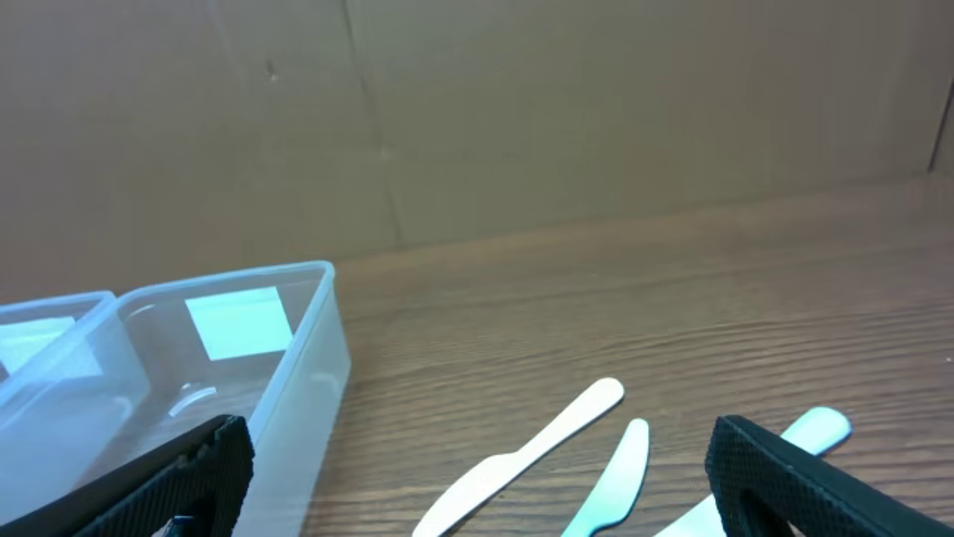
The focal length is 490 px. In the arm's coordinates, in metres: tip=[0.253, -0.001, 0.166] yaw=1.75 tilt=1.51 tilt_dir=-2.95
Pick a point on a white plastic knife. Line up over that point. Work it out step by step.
White plastic knife: at (607, 506)
Going straight down, the gripper lands: below the image
Gap right in the image ≈ 0.047 m
Gap up in the image ≈ 0.111 m
Image right, in the arm's axes = (cos(yaw), sin(yaw)) = (cos(1.75), sin(1.75)) = (-0.178, 0.984)
Image up, in the arm's axes = (-sin(yaw), cos(yaw)) = (-0.984, -0.178)
Move = gap right * image right + gap up * image up = 0.047 * (-0.178, 0.984) + 0.111 * (-0.984, -0.178) = (-0.118, 0.026) m
New position = tip + move = (0.253, -0.001) + (-0.118, 0.026) = (0.135, 0.025) m
Length of the move = sqrt((-0.118)^2 + 0.026^2) = 0.121 m
Already lined up (within 0.02 m)? 0.121 >= 0.02, so no
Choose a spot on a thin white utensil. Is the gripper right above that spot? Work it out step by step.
Thin white utensil: at (498, 469)
Going straight down, the gripper lands: below the image
Gap right in the image ≈ -0.014 m
Gap up in the image ≈ 0.145 m
Image right, in the arm's axes = (cos(yaw), sin(yaw)) = (cos(1.75), sin(1.75)) = (-0.178, 0.984)
Image up, in the arm's axes = (-sin(yaw), cos(yaw)) = (-0.984, -0.178)
Move = gap right * image right + gap up * image up = -0.014 * (-0.178, 0.984) + 0.145 * (-0.984, -0.178) = (-0.140, -0.040) m
New position = tip + move = (0.253, -0.001) + (-0.140, -0.040) = (0.113, -0.041) m
Length of the move = sqrt((-0.140)^2 + (-0.040)^2) = 0.146 m
Lined up (within 0.02 m)? 0.146 >= 0.02, so no
